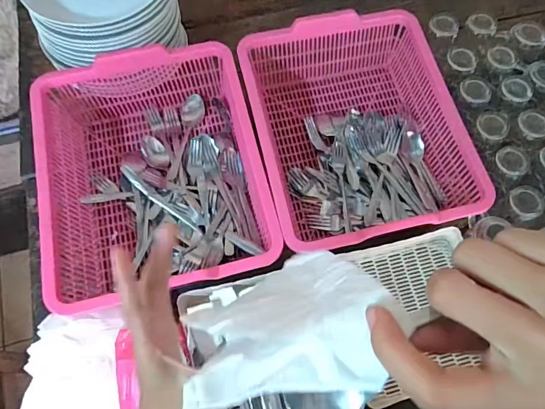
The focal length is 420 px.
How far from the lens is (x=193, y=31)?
0.861 metres

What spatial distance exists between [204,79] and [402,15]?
0.354 meters

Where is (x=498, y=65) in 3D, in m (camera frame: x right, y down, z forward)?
(0.377, -0.230, 0.683)

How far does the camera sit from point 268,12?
87.5cm

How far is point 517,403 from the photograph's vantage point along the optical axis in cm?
13.9

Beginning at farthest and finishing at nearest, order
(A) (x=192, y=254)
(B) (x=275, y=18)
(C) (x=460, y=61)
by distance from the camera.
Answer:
1. (B) (x=275, y=18)
2. (C) (x=460, y=61)
3. (A) (x=192, y=254)

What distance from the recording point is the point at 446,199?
0.669 metres

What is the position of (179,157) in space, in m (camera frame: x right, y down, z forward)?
(-0.153, -0.077, 0.729)

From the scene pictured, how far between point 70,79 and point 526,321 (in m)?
0.733

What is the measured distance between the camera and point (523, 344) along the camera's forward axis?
0.462 feet

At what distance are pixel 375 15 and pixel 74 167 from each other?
55.5 centimetres

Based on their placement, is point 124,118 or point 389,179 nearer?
point 389,179

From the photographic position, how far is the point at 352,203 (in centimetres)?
66.5

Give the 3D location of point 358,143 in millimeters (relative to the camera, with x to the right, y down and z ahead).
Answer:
(145, -100, 698)

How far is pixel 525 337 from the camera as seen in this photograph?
141 millimetres

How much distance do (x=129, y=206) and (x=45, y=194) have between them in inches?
4.97

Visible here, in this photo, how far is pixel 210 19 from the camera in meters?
0.878

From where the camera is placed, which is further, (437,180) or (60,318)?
(437,180)

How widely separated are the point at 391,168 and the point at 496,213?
175 millimetres

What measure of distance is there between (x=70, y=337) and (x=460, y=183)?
59.5cm

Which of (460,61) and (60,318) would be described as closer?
(60,318)

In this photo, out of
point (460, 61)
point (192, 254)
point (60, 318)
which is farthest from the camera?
point (460, 61)

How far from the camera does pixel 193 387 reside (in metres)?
0.223
